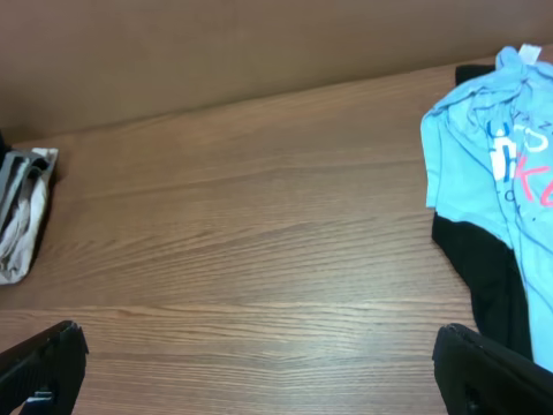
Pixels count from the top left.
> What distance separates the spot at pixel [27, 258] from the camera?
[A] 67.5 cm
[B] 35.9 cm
A
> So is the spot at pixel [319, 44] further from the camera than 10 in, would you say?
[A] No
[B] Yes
B
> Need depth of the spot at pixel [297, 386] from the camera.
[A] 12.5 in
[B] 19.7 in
B
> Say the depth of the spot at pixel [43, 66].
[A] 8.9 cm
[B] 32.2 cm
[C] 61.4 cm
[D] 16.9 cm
C
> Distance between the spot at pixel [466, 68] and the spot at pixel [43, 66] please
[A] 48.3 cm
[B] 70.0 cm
B
